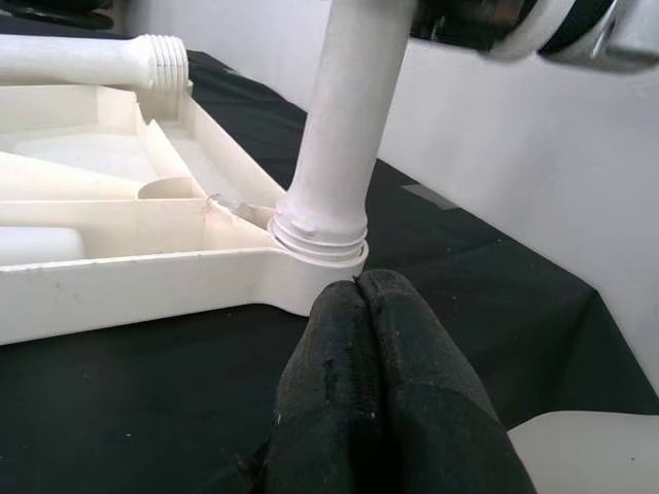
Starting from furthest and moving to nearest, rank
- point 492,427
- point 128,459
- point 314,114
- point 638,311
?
1. point 638,311
2. point 314,114
3. point 128,459
4. point 492,427

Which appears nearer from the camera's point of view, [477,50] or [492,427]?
[492,427]

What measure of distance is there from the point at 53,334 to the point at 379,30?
0.191m

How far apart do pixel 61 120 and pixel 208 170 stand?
12.0 cm

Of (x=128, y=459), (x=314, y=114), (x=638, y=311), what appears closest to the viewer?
(x=128, y=459)

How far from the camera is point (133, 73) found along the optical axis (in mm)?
368

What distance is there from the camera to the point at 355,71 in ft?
0.609

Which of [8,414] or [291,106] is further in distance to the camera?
[291,106]

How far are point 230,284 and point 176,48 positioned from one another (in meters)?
0.272

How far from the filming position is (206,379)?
18.5cm

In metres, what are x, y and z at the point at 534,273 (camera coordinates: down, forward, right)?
(0.023, 0.370, 0.179)

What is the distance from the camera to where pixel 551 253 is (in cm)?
39.5

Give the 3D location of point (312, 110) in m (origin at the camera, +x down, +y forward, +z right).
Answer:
(-0.067, 0.204, -0.010)

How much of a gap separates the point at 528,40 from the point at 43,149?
1.101 feet

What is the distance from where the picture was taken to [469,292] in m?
0.318

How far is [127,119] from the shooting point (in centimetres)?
36.4

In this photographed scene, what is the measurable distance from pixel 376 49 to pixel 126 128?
10.75 inches

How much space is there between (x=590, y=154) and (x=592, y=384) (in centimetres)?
19.5

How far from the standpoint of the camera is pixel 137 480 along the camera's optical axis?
0.144m

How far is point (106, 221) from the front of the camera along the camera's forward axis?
0.207 m

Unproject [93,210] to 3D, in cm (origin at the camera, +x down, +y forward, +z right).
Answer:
(-1.8, 20.2, -11.7)

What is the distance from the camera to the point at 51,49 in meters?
0.337

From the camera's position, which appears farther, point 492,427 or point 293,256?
point 293,256
